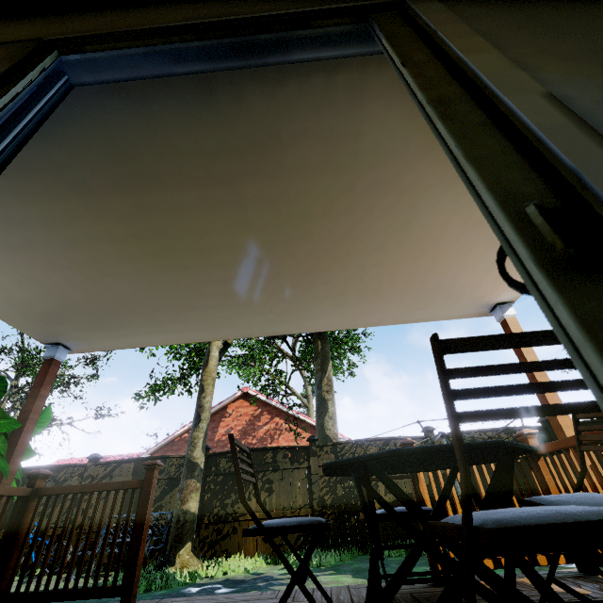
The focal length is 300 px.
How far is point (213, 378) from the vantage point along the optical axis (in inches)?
309

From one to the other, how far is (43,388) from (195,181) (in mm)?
3325

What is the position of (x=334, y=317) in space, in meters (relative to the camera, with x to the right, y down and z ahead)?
(0.40, 0.19, 3.75)

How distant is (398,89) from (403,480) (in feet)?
27.8

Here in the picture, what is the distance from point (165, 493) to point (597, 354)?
9.75m

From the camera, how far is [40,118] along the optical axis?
1.10 metres

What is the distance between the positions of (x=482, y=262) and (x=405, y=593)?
2.87m

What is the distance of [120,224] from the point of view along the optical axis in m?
2.37

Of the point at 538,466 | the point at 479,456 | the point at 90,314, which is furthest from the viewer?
the point at 90,314

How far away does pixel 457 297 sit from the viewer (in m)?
3.56

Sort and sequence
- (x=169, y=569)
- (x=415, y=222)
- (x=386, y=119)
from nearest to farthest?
(x=386, y=119)
(x=415, y=222)
(x=169, y=569)

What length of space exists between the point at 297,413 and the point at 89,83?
16913 millimetres

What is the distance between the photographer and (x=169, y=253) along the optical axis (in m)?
2.67

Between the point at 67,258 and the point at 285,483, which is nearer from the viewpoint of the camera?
the point at 67,258

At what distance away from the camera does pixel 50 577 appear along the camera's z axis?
254 cm

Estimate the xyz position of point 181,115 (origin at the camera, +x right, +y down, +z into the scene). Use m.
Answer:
(-0.70, -1.08, 1.76)

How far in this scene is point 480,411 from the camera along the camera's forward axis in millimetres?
806

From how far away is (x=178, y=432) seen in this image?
54.1ft

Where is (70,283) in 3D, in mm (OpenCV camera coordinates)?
(-2228, -177, 2904)

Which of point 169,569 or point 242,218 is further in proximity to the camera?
point 169,569

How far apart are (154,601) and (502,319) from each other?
4490 mm

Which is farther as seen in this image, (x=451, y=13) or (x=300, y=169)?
(x=300, y=169)

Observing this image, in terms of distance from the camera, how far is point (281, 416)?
16.9 metres
